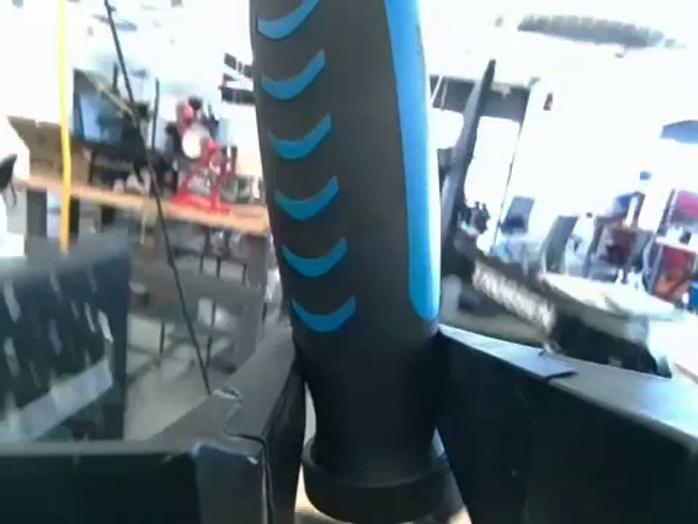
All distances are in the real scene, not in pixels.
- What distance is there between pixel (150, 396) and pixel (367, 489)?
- 98.8 in
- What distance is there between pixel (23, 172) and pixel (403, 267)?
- 115.1 in
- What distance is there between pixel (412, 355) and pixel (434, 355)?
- 0.2 in
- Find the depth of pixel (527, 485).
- 2.6 in
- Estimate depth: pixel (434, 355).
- 3.6 in
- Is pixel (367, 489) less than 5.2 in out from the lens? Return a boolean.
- true
